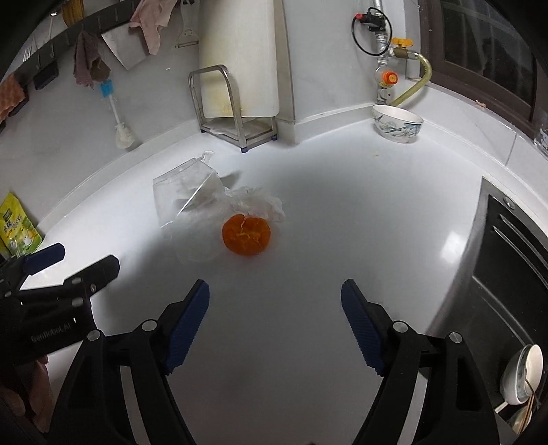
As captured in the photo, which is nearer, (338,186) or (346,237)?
(346,237)

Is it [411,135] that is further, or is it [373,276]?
[411,135]

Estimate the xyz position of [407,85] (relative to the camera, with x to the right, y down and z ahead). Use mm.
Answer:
(323, -364, 343)

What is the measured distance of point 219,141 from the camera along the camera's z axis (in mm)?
415

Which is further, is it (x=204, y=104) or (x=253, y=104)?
(x=204, y=104)

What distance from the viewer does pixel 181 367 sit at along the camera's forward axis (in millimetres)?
134

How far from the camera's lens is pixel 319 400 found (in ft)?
0.37

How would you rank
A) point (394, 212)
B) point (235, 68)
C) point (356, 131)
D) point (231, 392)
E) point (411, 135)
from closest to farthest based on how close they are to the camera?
point (231, 392)
point (394, 212)
point (235, 68)
point (411, 135)
point (356, 131)

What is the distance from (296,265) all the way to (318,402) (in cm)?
12.2

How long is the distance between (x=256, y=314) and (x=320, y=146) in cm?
30.4

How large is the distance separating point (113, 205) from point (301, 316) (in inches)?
14.83

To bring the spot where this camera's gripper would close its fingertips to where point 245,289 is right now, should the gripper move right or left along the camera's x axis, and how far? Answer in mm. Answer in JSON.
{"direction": "left", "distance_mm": 28}

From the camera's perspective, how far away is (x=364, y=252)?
19.4 centimetres

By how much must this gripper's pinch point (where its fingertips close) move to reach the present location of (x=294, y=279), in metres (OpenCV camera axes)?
(0.016, 0.004, 0.055)

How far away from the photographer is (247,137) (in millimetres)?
352

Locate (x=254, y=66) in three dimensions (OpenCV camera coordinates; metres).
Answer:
(-0.029, -0.236, 0.229)

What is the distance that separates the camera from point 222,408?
11.2 cm

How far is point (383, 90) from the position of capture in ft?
1.20

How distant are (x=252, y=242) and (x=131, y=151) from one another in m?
0.43

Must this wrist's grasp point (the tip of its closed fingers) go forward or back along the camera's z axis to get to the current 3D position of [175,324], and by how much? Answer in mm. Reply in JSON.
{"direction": "back", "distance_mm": 58}

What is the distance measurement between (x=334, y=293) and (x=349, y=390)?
8.4 cm

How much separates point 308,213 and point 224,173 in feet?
0.51

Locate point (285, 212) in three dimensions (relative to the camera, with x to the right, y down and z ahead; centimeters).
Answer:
(1.1, -2.4, 24.2)

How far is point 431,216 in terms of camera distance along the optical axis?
0.709ft

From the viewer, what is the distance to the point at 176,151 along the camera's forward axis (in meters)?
0.42

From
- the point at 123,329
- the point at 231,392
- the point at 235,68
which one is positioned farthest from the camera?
the point at 235,68

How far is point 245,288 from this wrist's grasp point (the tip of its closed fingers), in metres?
0.06
